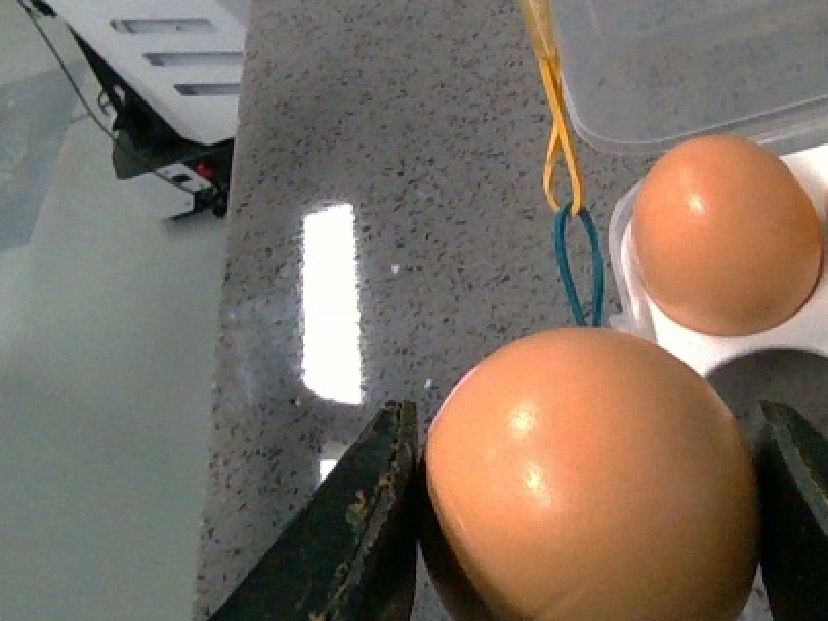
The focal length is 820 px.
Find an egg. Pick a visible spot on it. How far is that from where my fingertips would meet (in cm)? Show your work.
Where the fingertips would meet: at (566, 430), depth ≈ 10.0 cm
Egg: at (593, 529), depth ≈ 8.0 cm
Ahead = object depth - fingertip depth = 8.0 - 10.0 = -2.0 cm
Right of the fingertips ≈ 0.1 cm
Down from the fingertips ≈ 0.5 cm
Distance = sqrt(ahead^2 + right^2 + down^2) = sqrt((-2.0)^2 + 0.1^2 + 0.5^2) = 2.1 cm
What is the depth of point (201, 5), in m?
1.312
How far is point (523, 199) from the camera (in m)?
0.267
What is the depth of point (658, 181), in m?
0.180
